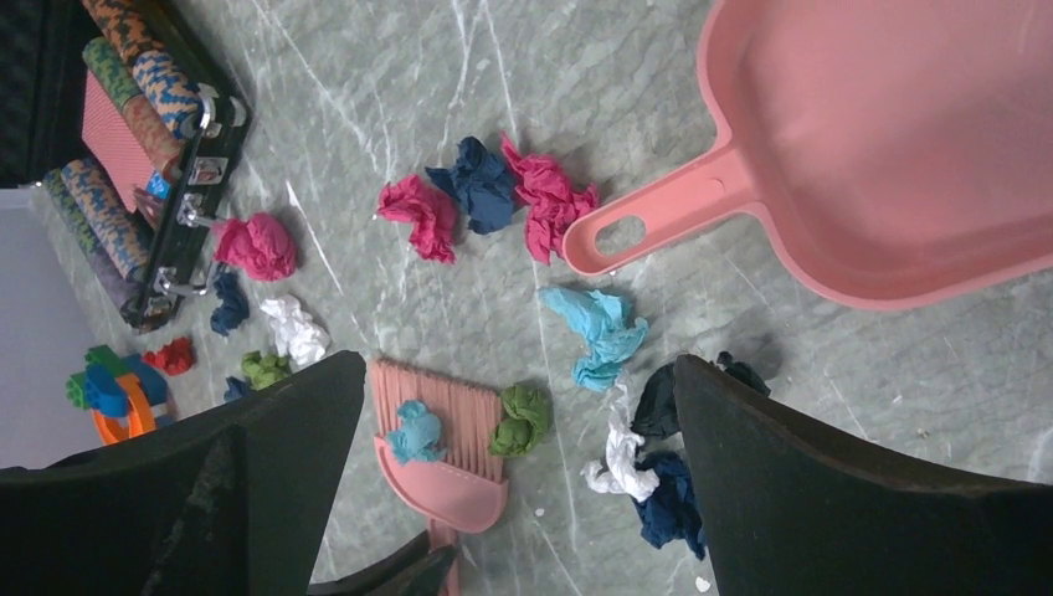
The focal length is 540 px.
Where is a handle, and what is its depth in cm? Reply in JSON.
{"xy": [682, 204], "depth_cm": 22.5}
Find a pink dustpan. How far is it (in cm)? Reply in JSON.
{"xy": [879, 99], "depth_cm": 20.6}
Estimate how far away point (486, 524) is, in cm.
37.7
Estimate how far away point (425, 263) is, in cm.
35.6
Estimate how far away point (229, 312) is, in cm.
47.7
